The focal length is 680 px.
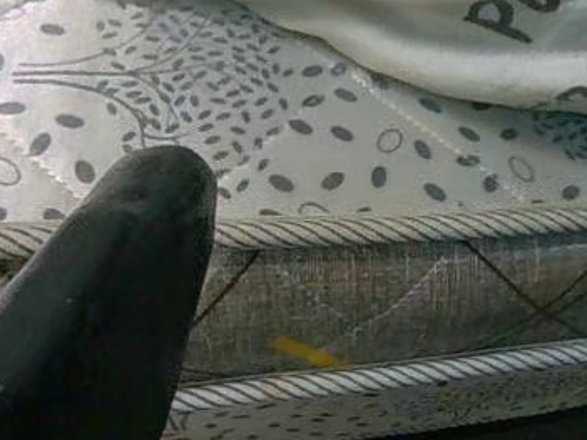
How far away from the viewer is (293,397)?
265 millimetres

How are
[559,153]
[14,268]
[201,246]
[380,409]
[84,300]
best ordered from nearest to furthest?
[84,300], [201,246], [14,268], [559,153], [380,409]

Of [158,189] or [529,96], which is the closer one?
[158,189]

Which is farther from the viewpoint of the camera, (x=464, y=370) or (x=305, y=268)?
(x=464, y=370)

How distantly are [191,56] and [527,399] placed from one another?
0.781ft

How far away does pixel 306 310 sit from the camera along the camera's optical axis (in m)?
0.235

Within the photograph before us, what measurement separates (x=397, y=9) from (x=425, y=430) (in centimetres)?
26.6

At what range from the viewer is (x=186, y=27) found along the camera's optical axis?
0.850 feet

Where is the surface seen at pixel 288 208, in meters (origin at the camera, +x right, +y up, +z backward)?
(-0.001, 0.004, -0.226)

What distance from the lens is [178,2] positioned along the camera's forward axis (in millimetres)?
266

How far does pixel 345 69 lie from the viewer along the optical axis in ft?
0.845

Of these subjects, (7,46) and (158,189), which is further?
(7,46)

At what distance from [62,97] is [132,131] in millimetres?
27

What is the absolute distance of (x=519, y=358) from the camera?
272 millimetres

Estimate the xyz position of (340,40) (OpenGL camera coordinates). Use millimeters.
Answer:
(18, 67, -250)

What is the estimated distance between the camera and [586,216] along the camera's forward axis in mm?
235

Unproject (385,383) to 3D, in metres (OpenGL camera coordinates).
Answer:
(0.036, -0.063, -0.267)

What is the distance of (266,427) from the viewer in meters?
0.328

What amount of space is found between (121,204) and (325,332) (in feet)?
0.558

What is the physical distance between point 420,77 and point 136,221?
7.22 inches

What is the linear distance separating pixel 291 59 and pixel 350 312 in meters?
0.097

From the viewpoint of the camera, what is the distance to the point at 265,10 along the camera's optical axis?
0.258m

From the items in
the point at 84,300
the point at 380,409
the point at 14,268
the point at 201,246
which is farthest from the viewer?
the point at 380,409
